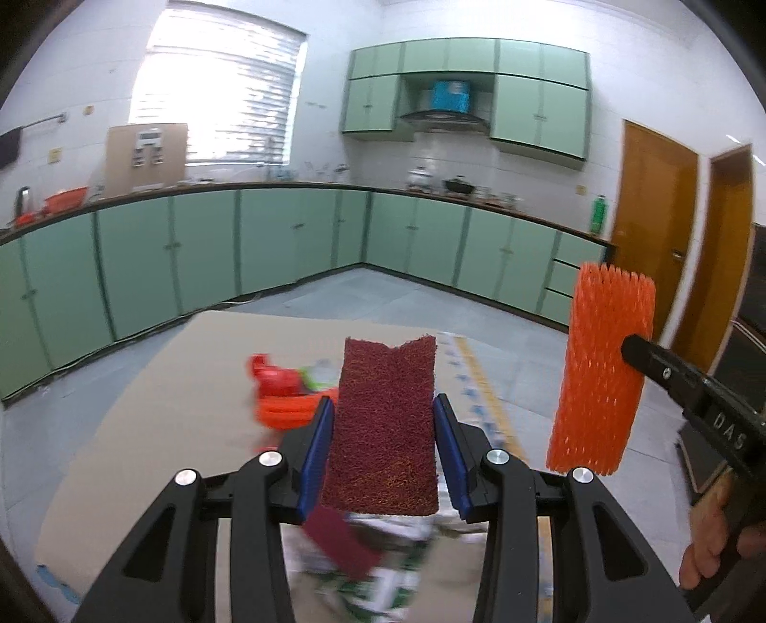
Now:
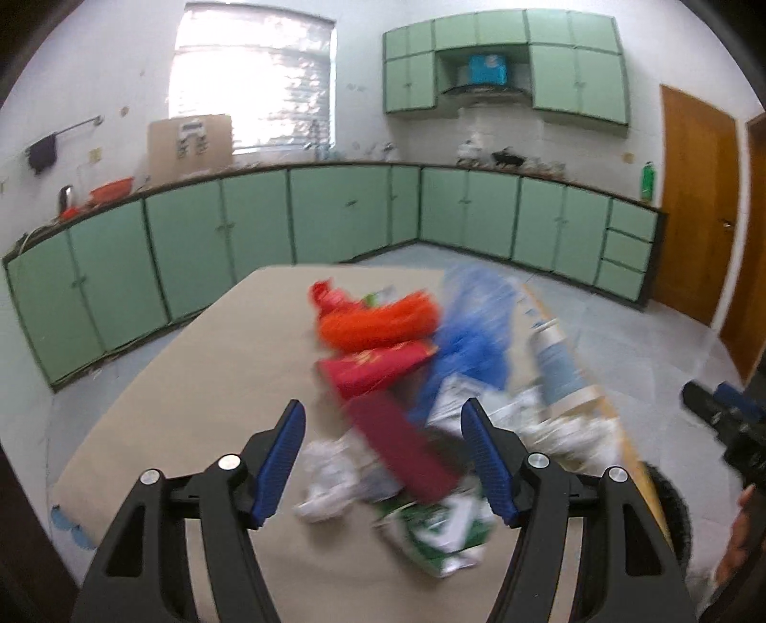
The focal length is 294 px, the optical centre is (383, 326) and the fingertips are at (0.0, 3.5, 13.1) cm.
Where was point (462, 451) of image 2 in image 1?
[382, 536]
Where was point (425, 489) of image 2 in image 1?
[351, 569]
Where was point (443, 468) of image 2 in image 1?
[366, 551]
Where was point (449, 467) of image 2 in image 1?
[371, 549]
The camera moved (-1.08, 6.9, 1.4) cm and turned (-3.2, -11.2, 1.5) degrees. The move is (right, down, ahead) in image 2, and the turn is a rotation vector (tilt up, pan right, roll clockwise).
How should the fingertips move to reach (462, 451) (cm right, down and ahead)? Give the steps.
Same point in image 1: (382, 536)
Lens distortion: too large to triangulate
Depth ≈ 17.2 cm
Right of the camera ≈ 5.1 cm
Down from the camera ≈ 8.0 cm
Offset = (right, down, depth) - fingertips = (5.1, 8.0, 17.2) - (0.0, 3.5, 13.1) = (5.1, 4.5, 4.1) cm
Would the fingertips close on that exact spot? no
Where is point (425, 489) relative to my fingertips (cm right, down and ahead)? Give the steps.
Same point in image 1: (351, 569)
Lens distortion: too large to triangulate
Depth ≈ 15.2 cm
Right of the camera ≈ 2.4 cm
Down from the camera ≈ 9.6 cm
Offset = (right, down, depth) - fingertips = (2.4, 9.6, 15.2) - (0.0, 3.5, 13.1) = (2.4, 6.1, 2.1) cm
Would the fingertips close on that exact spot? no
